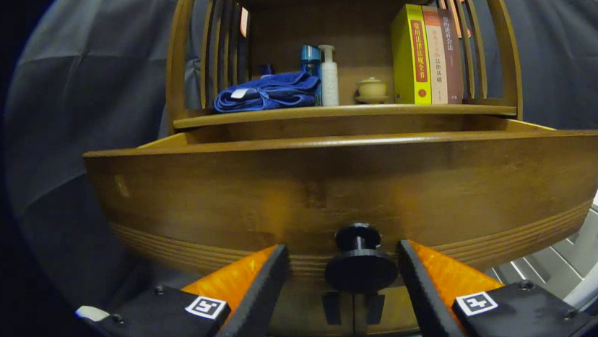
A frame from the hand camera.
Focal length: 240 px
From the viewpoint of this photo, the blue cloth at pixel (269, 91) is 41.3cm away.
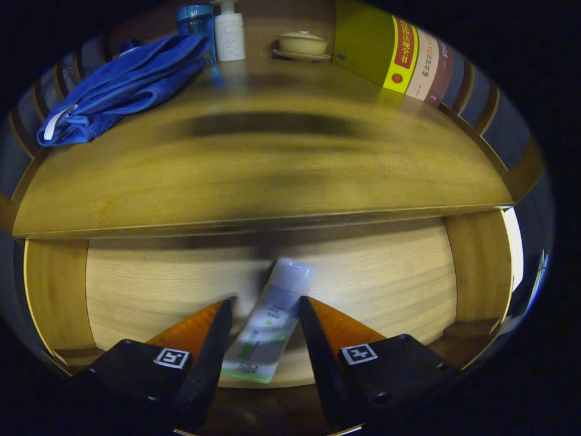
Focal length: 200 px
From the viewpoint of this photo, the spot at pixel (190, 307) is 13.4cm away.
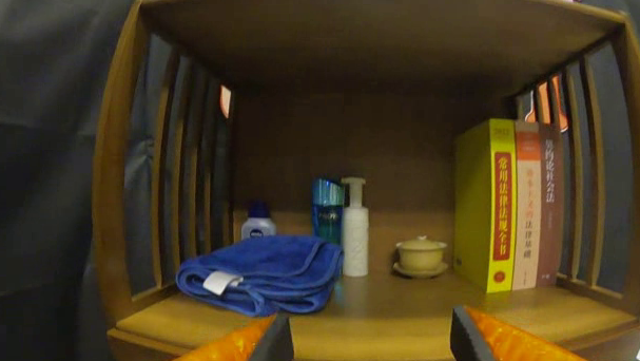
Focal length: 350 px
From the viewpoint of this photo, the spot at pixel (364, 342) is 30.3cm away.
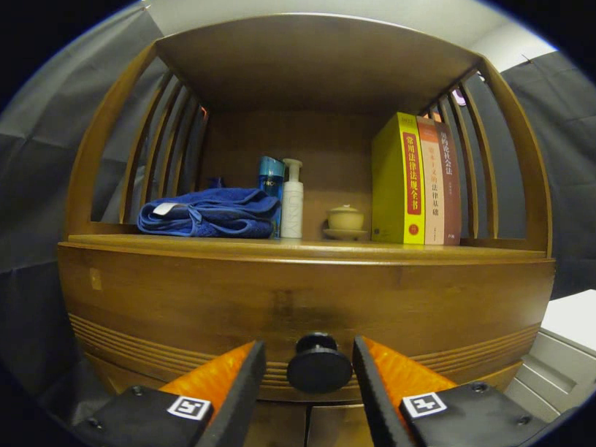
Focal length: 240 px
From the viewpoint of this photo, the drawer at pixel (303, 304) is 16.0cm away.
